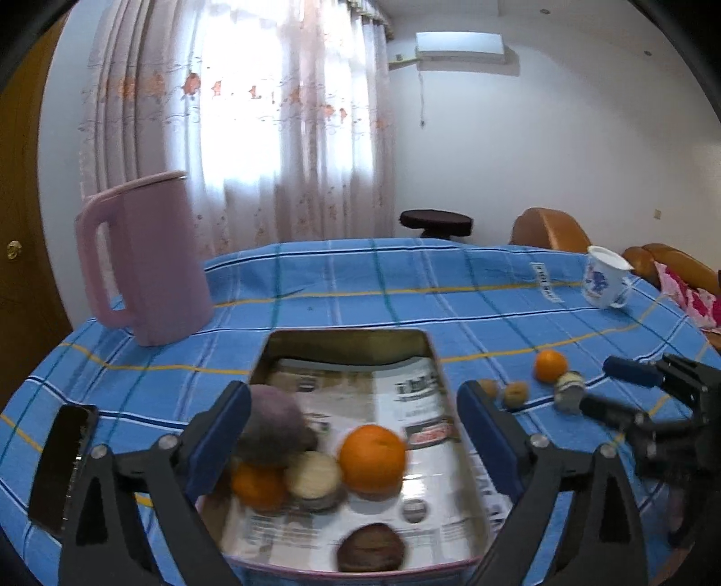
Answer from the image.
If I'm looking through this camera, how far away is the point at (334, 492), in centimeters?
Around 13.3 cm
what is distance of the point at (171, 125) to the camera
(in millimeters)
Around 663 mm
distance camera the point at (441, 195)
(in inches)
Around 92.0 in
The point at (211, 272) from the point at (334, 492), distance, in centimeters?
Around 40.5 cm
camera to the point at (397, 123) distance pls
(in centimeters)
Around 215.9 cm
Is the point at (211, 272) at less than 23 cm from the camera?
Nope
